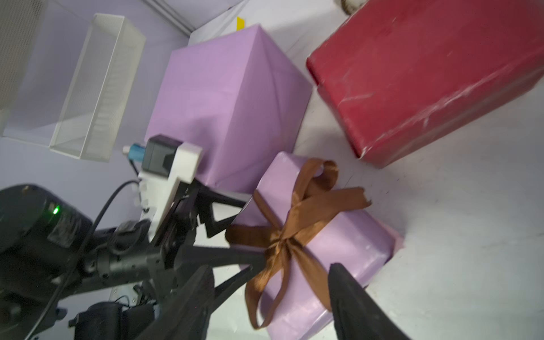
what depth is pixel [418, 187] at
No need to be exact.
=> 196 millimeters
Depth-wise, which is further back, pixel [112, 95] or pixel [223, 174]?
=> Pixel [112, 95]
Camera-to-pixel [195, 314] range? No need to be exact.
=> 76 millimeters
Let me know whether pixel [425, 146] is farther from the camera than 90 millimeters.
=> Yes
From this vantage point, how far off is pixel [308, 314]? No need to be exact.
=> 161 millimeters
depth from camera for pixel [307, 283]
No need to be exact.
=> 165 millimeters
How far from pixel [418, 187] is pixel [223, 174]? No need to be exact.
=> 205 millimeters
